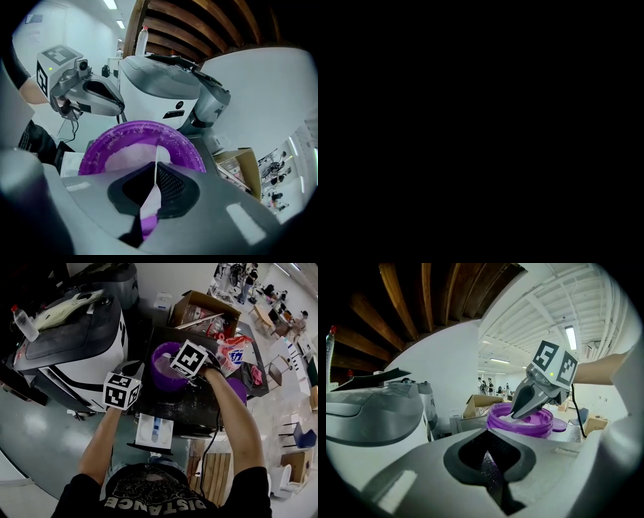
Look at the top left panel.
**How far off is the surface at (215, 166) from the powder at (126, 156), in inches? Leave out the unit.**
15.1

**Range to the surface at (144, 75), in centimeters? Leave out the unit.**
26.0

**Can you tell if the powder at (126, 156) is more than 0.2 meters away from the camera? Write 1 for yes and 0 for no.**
0

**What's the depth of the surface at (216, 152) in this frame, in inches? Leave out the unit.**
26.9

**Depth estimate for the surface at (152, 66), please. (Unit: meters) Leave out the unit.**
0.263

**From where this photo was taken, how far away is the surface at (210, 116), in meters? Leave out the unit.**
0.776

